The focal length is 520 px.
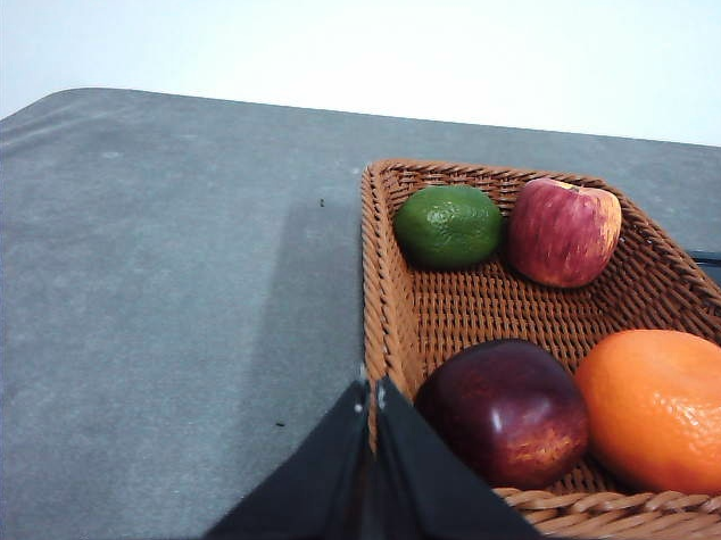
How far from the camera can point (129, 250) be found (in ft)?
1.232

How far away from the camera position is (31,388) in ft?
0.866

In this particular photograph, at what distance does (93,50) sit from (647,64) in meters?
0.713

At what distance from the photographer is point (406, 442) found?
0.093m

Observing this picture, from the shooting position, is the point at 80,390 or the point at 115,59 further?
the point at 115,59

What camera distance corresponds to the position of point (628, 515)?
160 millimetres

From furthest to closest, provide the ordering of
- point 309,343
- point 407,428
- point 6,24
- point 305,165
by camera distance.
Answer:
1. point 6,24
2. point 305,165
3. point 309,343
4. point 407,428

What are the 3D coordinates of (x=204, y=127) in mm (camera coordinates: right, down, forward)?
(-180, -164, 604)

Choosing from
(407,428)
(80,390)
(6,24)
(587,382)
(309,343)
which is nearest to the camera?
(407,428)

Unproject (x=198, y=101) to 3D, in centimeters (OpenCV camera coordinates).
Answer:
(-21.1, -22.0, 68.4)

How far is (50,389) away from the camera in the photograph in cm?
26.4

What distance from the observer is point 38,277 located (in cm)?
33.8

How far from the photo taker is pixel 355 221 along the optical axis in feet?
1.460

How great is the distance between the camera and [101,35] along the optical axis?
2.149 feet

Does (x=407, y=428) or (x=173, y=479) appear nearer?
(x=407, y=428)

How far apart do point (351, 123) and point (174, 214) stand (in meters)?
0.316

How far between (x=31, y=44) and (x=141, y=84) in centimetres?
13.6

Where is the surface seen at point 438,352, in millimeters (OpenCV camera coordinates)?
(45, 48, 295)

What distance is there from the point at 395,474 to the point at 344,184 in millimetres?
437

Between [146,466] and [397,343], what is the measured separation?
124 mm

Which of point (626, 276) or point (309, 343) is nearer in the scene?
point (309, 343)

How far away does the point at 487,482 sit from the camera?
7.41 inches

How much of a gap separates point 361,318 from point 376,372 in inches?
5.10
